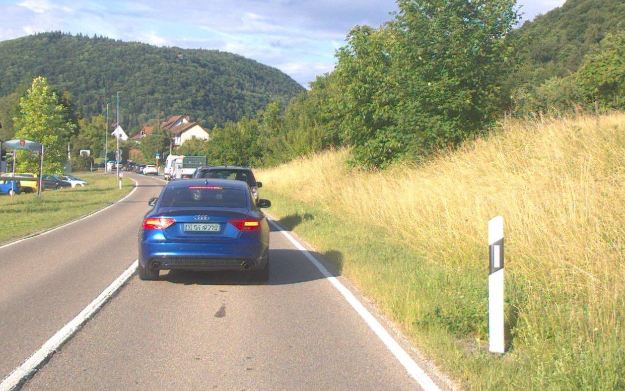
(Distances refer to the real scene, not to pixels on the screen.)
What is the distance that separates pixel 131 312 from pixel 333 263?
5.58m

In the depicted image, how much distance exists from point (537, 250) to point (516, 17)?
19.6 m

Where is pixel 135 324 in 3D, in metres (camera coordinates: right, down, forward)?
(-1.81, 1.26, 8.30)

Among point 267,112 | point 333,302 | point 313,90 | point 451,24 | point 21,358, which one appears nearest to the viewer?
point 21,358

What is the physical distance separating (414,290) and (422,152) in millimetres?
19447

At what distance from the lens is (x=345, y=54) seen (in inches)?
1419

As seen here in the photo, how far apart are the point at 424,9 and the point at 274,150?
128 feet

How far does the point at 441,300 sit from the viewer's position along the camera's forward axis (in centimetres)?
876

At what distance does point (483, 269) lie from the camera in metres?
9.66

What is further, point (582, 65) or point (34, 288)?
point (582, 65)

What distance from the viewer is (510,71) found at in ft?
93.7

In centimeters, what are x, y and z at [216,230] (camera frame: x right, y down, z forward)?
(-125, 44, 1058)

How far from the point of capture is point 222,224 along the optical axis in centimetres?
1047

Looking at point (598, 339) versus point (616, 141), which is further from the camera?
point (616, 141)

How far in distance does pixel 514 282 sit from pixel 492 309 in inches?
48.1

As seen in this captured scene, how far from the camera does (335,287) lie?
36.0 ft

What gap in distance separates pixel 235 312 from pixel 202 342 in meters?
1.74

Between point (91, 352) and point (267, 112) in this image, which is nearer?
point (91, 352)

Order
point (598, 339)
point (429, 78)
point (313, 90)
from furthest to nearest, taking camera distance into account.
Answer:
1. point (313, 90)
2. point (429, 78)
3. point (598, 339)

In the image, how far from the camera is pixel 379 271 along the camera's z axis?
11.6 meters

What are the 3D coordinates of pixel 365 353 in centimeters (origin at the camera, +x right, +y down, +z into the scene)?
(46, 129, 706)

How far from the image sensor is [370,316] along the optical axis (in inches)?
361

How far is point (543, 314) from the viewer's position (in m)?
7.22
